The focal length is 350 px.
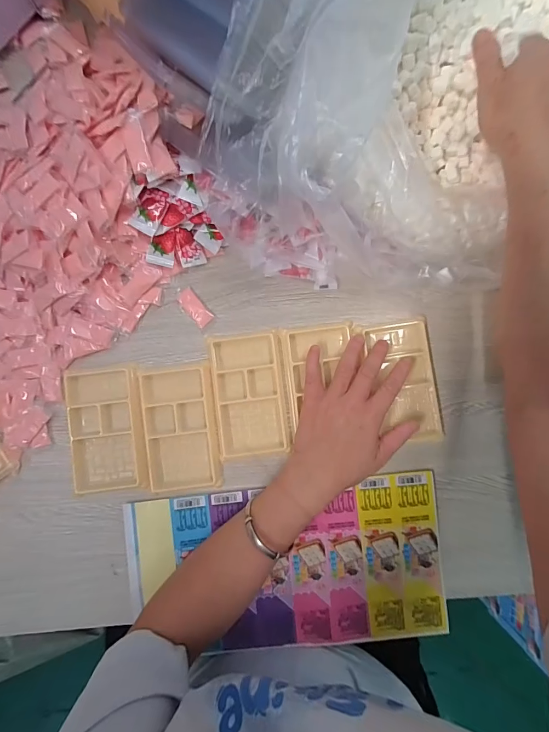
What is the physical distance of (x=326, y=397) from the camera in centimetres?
35.9

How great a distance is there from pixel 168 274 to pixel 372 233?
217 mm

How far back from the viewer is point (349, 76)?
0.267m

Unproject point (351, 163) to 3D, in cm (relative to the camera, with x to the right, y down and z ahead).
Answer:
(5.9, -15.5, 27.0)

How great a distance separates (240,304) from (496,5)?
1.340 feet

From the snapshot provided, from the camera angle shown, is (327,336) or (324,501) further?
(327,336)

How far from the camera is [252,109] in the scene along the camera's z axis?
286 mm

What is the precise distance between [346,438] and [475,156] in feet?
1.102

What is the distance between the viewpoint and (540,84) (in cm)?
29.1

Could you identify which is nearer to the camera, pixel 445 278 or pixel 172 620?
pixel 172 620

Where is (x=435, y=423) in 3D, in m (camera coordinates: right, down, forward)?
(0.177, 0.063, 0.388)

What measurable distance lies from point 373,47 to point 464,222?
0.168 meters

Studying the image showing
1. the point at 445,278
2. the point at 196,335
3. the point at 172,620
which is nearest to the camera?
the point at 172,620

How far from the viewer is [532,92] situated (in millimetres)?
292

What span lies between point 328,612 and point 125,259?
0.437 metres

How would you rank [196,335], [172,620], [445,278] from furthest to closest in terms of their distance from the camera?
1. [196,335]
2. [445,278]
3. [172,620]

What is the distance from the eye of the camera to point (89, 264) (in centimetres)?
35.8

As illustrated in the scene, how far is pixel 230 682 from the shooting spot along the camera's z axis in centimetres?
27.9

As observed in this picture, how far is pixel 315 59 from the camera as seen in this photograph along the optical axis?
245mm

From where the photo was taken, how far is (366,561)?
15.19 inches

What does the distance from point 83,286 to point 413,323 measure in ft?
1.169

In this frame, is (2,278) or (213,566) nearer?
(213,566)

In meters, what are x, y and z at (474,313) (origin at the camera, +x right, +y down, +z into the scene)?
(0.225, -0.060, 0.399)
